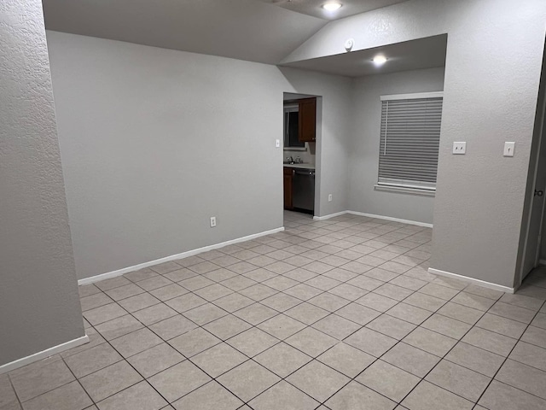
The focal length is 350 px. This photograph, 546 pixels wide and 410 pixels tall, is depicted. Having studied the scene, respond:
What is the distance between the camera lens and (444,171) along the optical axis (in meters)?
3.34

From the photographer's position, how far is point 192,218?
411 cm

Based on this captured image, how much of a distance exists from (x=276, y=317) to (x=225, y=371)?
71 centimetres

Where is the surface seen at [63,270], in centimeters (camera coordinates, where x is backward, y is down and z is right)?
(-229, 42, -136)

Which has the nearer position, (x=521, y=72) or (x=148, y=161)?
(x=521, y=72)

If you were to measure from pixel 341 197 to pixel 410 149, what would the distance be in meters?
1.39

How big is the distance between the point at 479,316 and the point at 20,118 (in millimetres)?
3440

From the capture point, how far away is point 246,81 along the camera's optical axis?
441 cm

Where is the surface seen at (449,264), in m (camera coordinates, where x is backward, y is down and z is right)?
(-3.46, 0.58, 1.73)

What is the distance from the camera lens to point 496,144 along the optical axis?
3010 mm

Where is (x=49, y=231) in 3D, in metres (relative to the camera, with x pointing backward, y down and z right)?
(-2.21, 0.17, -1.40)

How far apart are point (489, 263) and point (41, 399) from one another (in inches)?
138

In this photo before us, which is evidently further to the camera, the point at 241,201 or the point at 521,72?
the point at 241,201

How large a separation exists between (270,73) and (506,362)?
3.96m

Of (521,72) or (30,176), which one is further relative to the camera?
(521,72)

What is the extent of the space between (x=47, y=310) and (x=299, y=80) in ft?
13.5

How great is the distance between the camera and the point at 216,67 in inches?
161

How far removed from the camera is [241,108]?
4410 mm

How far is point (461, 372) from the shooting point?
2.09 m

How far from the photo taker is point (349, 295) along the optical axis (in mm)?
3111

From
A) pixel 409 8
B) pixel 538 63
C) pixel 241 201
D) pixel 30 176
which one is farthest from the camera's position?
pixel 241 201

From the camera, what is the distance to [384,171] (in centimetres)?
575

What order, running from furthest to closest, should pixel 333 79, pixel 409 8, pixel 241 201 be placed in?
1. pixel 333 79
2. pixel 241 201
3. pixel 409 8
